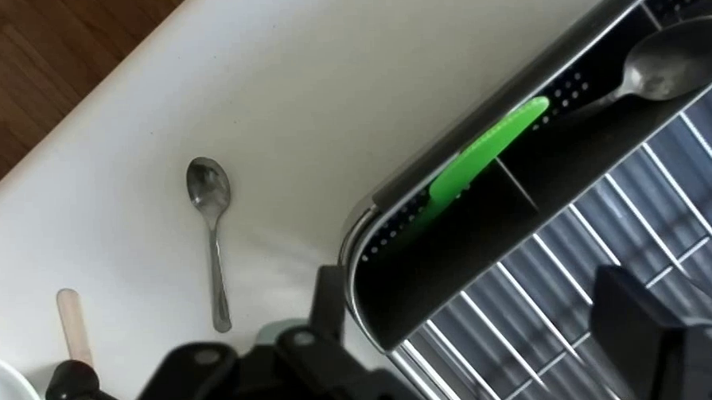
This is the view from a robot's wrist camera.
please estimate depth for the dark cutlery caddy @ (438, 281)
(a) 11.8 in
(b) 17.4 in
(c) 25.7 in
a
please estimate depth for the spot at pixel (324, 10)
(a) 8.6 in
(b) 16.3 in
b
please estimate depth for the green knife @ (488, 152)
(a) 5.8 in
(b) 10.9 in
b
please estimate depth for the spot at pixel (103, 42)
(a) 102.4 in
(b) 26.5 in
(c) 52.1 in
c
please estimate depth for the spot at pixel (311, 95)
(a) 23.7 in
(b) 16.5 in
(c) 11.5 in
b
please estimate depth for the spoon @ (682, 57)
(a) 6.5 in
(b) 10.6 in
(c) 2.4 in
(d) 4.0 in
b
